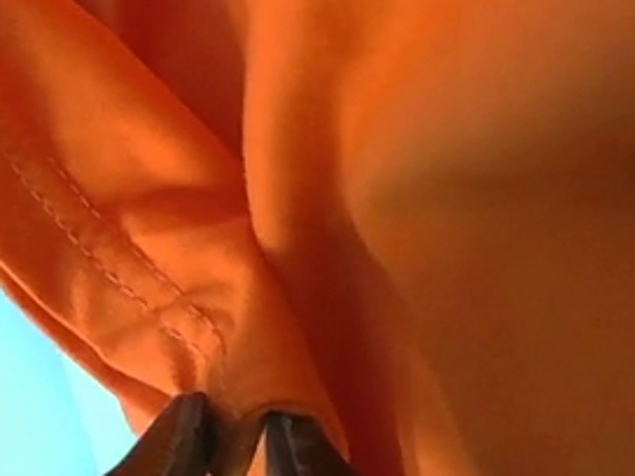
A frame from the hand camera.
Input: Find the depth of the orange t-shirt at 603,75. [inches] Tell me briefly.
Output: Looking through the camera, the orange t-shirt at 603,75 is about 4.5 inches away.
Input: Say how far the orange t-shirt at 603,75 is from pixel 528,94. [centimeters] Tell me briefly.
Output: Pixel 528,94 lies at a distance from the orange t-shirt at 603,75 of about 1.1 centimeters.
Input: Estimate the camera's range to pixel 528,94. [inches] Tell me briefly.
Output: Pixel 528,94 sits 4.8 inches from the camera.
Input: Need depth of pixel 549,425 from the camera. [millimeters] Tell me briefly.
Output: Pixel 549,425 has a depth from the camera of 143 millimeters.
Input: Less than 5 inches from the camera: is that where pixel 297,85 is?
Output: no
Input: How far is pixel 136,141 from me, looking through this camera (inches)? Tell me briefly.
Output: Measured from the camera, pixel 136,141 is 6.9 inches away.
